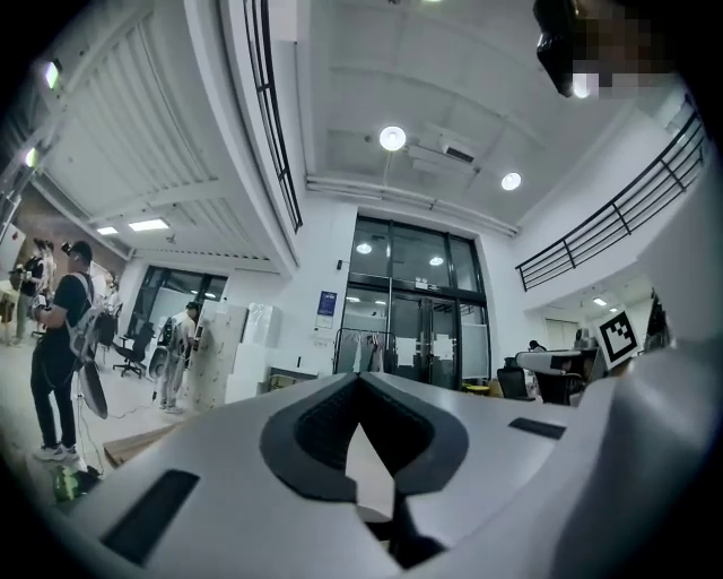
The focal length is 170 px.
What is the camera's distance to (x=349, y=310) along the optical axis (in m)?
2.676

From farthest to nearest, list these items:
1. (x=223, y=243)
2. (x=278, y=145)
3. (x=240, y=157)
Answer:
(x=223, y=243) → (x=278, y=145) → (x=240, y=157)

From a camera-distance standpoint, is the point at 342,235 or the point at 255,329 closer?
the point at 255,329

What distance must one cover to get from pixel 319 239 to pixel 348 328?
160.7 centimetres

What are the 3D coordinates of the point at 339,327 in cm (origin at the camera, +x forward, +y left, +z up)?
(247.1, 27.9, -56.0)

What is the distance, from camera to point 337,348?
7.721 feet

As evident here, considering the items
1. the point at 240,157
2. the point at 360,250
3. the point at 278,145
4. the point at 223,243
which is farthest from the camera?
the point at 360,250

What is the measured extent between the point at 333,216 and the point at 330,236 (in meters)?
0.478

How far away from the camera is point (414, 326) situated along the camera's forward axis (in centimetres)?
274.8

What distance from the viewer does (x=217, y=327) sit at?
1.916m

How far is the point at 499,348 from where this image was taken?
248.5 cm

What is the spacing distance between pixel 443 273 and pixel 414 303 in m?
0.957

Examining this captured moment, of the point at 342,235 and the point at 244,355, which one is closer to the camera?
the point at 244,355

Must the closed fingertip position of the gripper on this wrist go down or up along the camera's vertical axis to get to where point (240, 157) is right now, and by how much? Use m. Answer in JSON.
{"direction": "up", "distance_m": 1.018}

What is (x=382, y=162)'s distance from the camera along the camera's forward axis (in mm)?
2673

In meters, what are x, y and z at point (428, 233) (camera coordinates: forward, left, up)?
(3.445, -1.526, 1.218)

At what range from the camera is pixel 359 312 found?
8.823 feet

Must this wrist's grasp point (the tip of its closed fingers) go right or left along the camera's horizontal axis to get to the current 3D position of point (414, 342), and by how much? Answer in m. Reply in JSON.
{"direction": "right", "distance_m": 0.905}

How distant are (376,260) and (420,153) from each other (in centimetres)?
209.7

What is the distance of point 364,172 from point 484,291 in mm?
3406

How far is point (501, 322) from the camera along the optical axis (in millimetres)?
2674

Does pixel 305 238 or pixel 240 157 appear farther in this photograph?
pixel 305 238

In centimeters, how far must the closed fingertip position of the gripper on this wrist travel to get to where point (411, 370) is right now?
281.6

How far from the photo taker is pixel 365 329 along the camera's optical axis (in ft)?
8.537

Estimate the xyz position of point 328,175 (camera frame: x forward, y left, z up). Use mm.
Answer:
(2988, 598, 2258)

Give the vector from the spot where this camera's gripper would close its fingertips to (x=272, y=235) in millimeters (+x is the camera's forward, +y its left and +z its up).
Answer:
(1615, 953, 649)

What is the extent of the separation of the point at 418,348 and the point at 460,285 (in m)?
1.562
